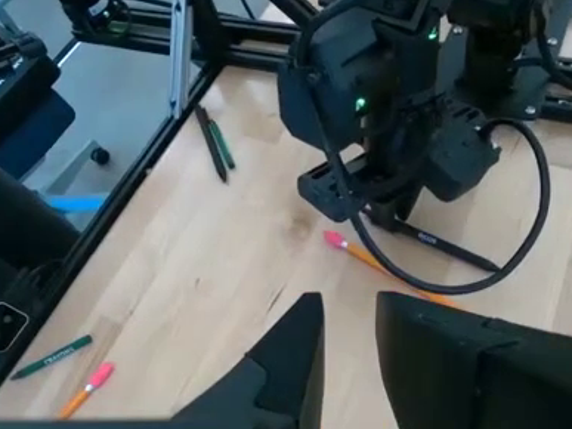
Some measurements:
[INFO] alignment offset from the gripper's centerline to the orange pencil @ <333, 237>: right: 1 centimeter; down: 12 centimeters
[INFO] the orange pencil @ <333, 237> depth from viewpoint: 48 centimeters
